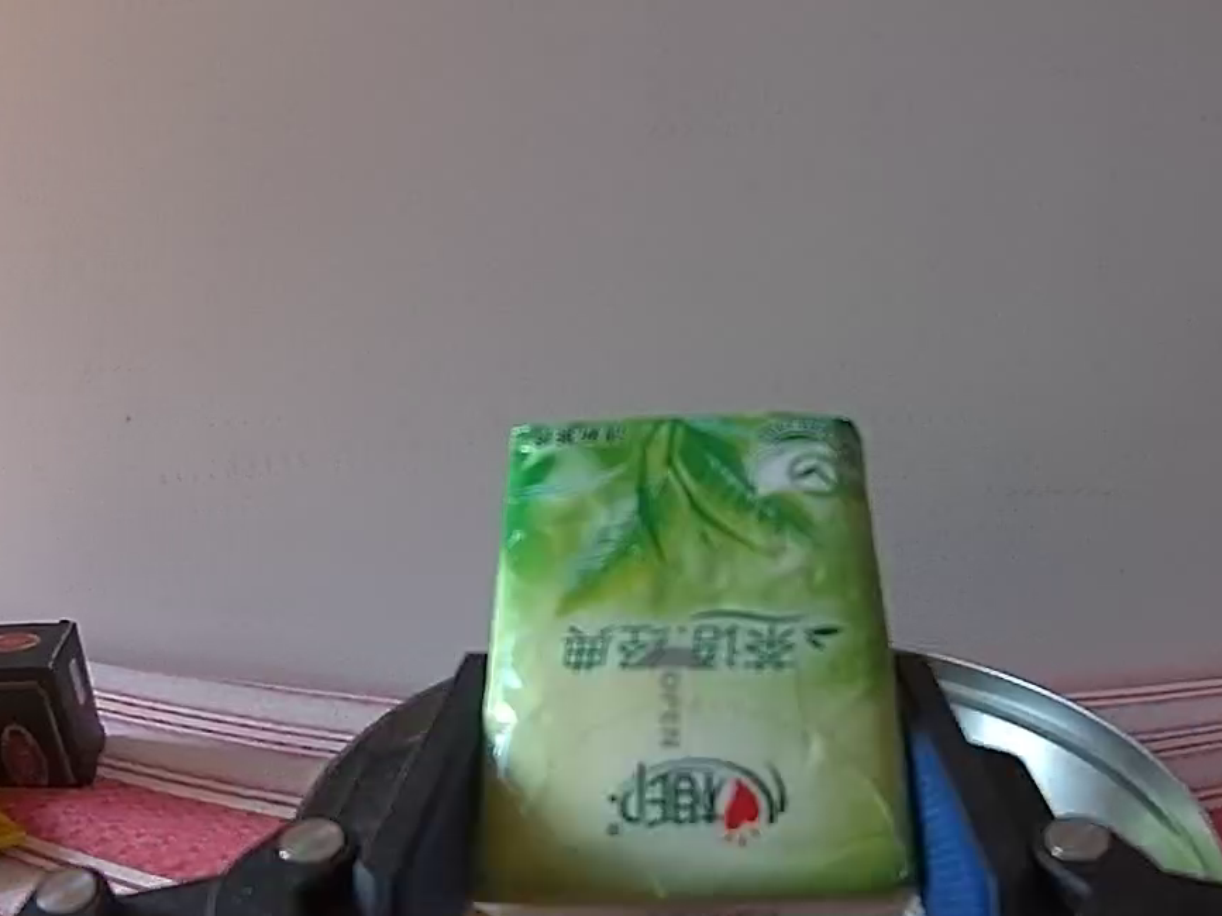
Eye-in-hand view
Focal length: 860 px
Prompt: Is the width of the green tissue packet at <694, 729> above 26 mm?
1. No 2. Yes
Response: 2.

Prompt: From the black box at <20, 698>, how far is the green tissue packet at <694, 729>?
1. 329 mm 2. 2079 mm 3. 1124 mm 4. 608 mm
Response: 1.

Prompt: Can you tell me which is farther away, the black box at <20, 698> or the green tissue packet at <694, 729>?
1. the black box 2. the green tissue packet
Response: 1.

